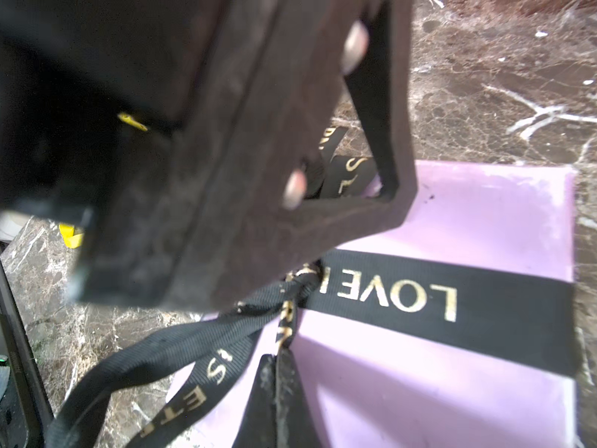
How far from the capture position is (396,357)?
88 mm

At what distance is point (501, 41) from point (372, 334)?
0.859 feet

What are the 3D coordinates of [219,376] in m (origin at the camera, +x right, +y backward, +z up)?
(-0.034, -0.104, -0.060)

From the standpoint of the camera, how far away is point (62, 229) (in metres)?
0.318

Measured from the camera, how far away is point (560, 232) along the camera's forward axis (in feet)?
0.291

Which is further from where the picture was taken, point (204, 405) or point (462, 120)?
point (462, 120)

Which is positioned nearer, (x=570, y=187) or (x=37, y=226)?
(x=570, y=187)

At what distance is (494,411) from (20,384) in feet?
1.264

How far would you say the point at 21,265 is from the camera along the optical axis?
1.106ft

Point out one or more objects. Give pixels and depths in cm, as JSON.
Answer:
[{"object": "black ribbon", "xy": [424, 298], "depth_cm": 9.1}]

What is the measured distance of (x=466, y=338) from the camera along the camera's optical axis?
0.275ft

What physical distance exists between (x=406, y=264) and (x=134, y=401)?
23.2cm

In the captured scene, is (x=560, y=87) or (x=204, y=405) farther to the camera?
(x=560, y=87)

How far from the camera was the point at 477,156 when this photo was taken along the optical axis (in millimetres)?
189

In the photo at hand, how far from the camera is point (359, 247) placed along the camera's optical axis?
0.105m

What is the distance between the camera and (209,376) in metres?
0.104

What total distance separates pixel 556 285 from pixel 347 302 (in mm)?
62

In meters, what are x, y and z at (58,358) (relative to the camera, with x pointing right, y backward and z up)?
(-0.250, -0.239, -0.131)
